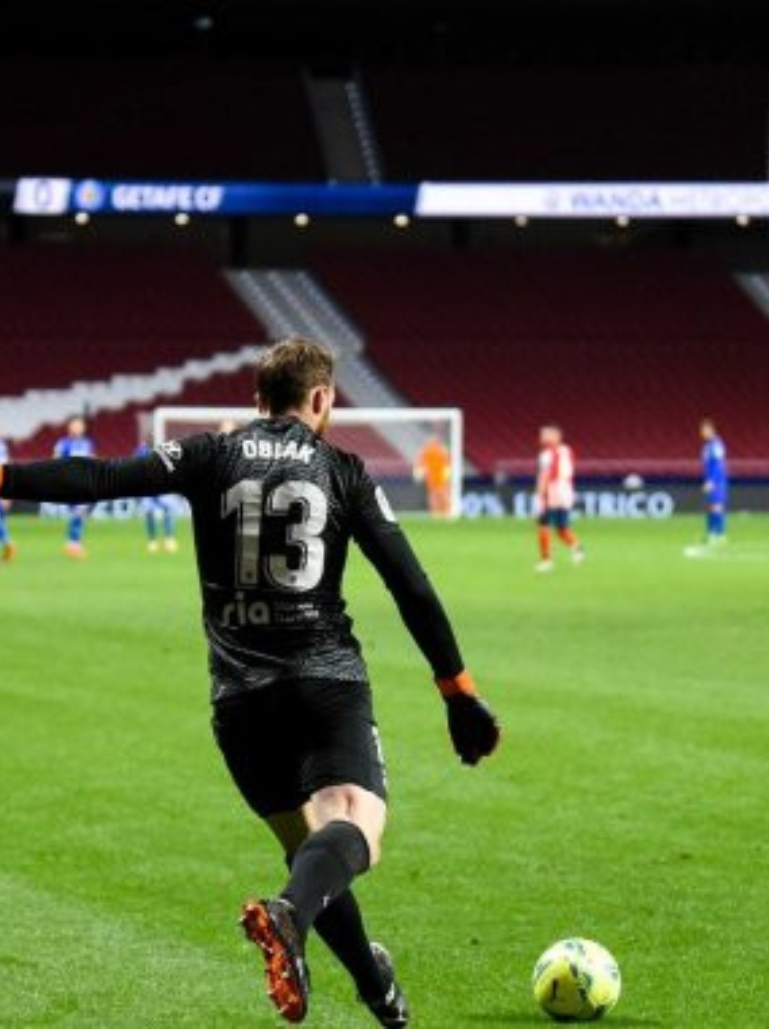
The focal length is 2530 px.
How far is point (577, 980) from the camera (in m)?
8.11
